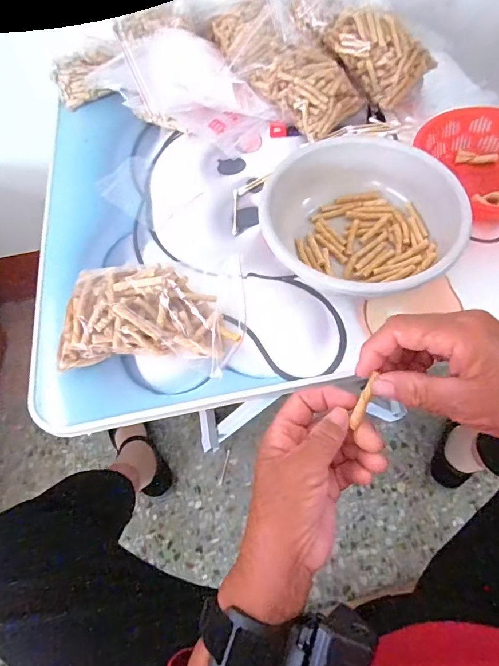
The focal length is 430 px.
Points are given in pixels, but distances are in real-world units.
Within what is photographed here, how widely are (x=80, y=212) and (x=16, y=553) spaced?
0.404 metres

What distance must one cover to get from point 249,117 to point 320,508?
505 millimetres

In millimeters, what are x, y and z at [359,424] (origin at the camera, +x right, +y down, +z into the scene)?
(74, 62, 290)

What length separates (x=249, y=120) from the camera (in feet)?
1.896

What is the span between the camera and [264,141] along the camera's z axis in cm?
56.3

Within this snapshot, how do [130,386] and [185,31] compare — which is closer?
[130,386]

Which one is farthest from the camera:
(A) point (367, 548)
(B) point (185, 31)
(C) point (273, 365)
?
(A) point (367, 548)

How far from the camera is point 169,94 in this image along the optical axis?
0.545 m

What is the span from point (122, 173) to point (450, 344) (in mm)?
474

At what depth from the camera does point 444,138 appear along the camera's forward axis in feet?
1.642

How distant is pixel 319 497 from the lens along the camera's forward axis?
10.55 inches

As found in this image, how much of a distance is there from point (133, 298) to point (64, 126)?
38.9 cm

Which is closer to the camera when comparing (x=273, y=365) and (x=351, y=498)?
(x=273, y=365)

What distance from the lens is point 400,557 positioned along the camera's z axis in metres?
0.770

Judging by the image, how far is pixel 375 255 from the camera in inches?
17.58

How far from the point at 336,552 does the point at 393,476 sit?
0.183 m

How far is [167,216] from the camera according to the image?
20.17 inches

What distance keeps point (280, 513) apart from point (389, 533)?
64.5 centimetres

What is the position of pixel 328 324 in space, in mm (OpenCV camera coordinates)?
(77, -8, 421)

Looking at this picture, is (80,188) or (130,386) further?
(80,188)

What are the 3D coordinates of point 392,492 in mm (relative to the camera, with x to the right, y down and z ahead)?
(278, 308, 831)

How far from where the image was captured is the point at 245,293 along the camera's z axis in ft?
1.456

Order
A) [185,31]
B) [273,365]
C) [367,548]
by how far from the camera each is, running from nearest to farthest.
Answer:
[273,365], [185,31], [367,548]
